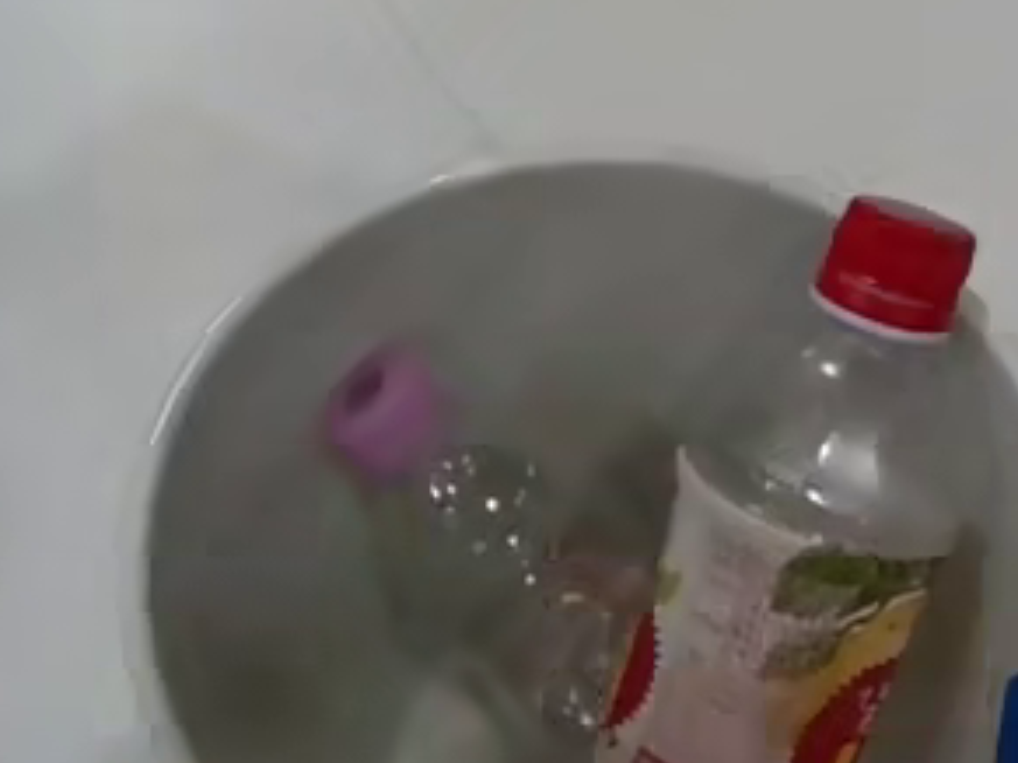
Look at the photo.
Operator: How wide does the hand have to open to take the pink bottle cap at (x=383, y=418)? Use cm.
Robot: 3.4 centimetres
